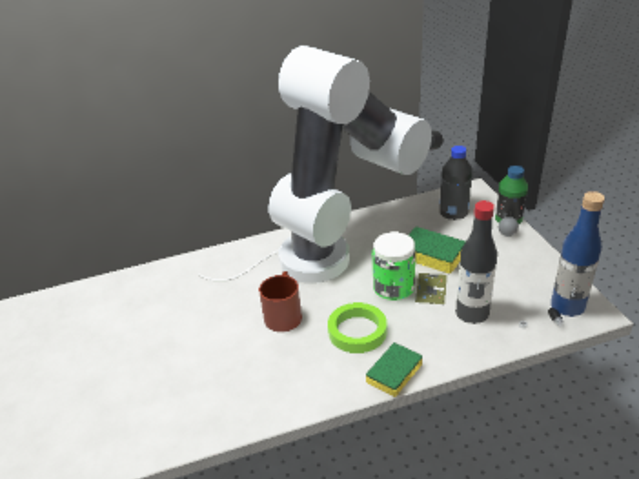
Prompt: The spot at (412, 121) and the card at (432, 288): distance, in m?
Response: ~0.32 m.

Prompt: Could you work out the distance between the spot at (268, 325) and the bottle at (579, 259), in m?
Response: ~0.54 m.

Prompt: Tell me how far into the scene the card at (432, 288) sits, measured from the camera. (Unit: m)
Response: ~1.25 m.

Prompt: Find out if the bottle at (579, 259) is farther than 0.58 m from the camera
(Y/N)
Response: Y.

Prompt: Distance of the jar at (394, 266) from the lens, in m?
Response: ~1.18 m.

